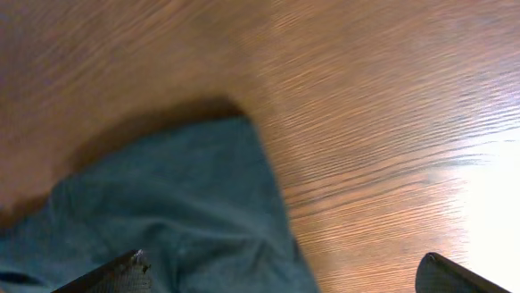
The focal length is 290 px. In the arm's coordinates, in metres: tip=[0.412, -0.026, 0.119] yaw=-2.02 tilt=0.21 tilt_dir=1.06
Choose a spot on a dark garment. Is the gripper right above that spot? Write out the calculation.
Dark garment: pixel (177, 199)
Where the gripper would land: (321, 138)
Error right in the image ≈ -0.119 m
Error up in the image ≈ -0.062 m
Image right, in the arm's axes = (cos(yaw), sin(yaw)) = (cos(-2.02), sin(-2.02)) = (-0.434, -0.901)
Image up, in the arm's axes = (-sin(yaw), cos(yaw)) = (0.901, -0.434)
Move = error right × image right + error up × image up = -0.119 × (-0.434, -0.901) + (-0.062) × (0.901, -0.434) = (-0.004, 0.134) m
Target = tip + move = (0.412, -0.026) + (-0.004, 0.134) = (0.408, 0.108) m
Length of the move = √((-0.004)² + 0.134²) = 0.134 m
Lined up (within 0.02 m)? 0.134 ≥ 0.02, so no
